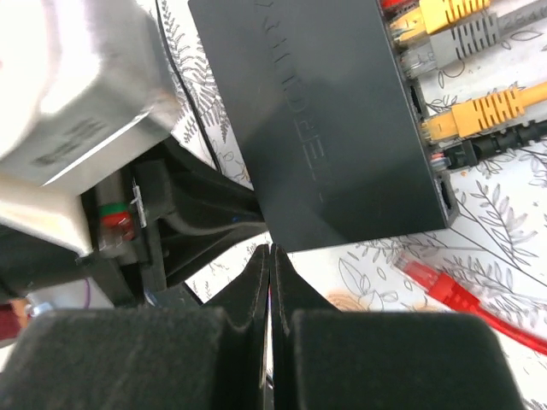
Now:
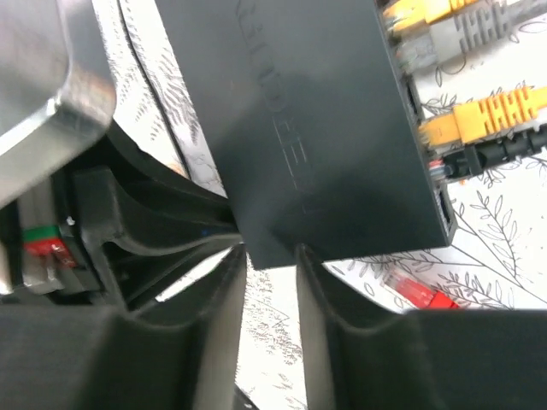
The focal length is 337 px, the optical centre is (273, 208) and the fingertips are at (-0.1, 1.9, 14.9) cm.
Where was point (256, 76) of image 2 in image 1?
[280, 82]
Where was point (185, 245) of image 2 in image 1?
[219, 228]
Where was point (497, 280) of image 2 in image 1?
[497, 263]
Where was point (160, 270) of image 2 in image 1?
[194, 252]
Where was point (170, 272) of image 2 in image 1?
[203, 255]
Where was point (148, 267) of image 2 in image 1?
[185, 247]
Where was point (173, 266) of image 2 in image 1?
[206, 247]
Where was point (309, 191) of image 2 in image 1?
[325, 182]
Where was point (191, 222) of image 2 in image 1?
[223, 209]
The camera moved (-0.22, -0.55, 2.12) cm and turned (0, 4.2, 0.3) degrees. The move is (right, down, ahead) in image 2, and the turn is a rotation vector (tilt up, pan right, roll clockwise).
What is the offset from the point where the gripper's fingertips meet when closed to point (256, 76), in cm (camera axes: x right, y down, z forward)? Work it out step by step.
Match in image 1: (280, 82)
Lens distortion: small
Without the rotation = (280, 82) rotated by (0, -4.2, -0.3) degrees = (255, 82)
Shift in y = 82 − 76 = 6 px, too small to triangulate
Depth ≈ 14.6 cm
Right of the camera = (x − centre x) × depth / focal length = (256 − 273) × 14.6 / 337 = -0.7 cm
Down from the camera = (y − centre y) × depth / focal length = (76 − 208) × 14.6 / 337 = -5.7 cm
Offset = (right, down, depth) − fingertips = (-0.7, -5.7, 14.6) − (-0.1, 1.9, 14.9) = (-0.6, -7.6, -0.3) cm
Would the fingertips close on that exact spot? no
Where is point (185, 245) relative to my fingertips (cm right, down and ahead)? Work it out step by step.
Match in image 1: (219, 228)
Lens distortion: small
Without the rotation = (219, 228) rotated by (0, -4.2, -0.3) degrees = (193, 229)
Shift in y = 229 − 245 = -16 px
Pixels from centre = 229 − 208 = 21 px
Depth = (focal length × move down − pixels from centre × move ahead) / shift = (337 × (-0.55) − 21 × 2.12) / (-16) = (-185.35 − 44.52) / (-16) = -229.87 / (-16) = 14.4 cm
Right of the camera = (x − centre x) × depth / focal length = (185 − 273) × 14.4 / 337 = -3.8 cm
Down from the camera = (y − centre y) × depth / focal length = (245 − 208) × 14.4 / 337 = 1.6 cm
Offset = (right, down, depth) − fingertips = (-3.8, 1.6, 14.4) − (-0.1, 1.9, 14.9) = (-3.7, -0.3, -0.5) cm
Would the fingertips close on that exact spot? maybe
